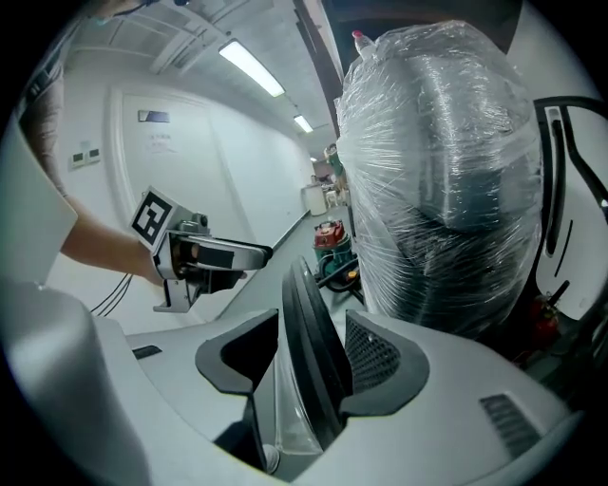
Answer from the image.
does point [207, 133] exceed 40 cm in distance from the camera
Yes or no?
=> yes
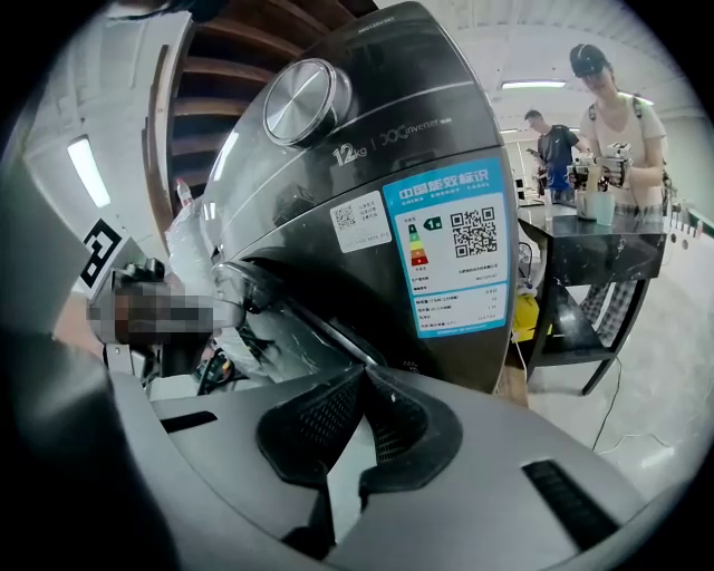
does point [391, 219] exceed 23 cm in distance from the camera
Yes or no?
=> no
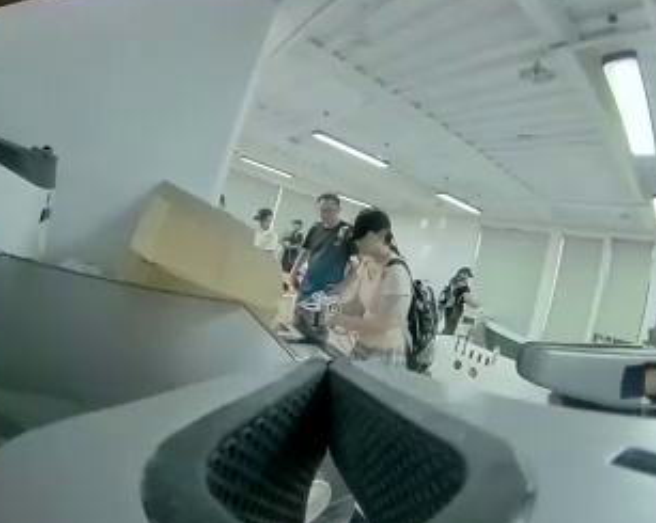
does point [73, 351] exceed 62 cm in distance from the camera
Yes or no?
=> no
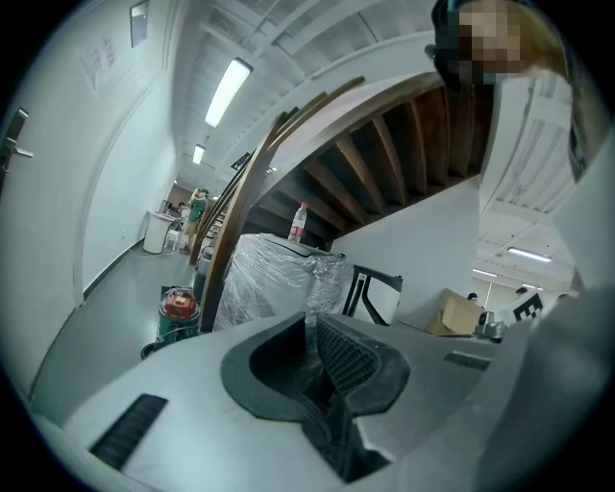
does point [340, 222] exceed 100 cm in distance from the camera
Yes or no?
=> yes
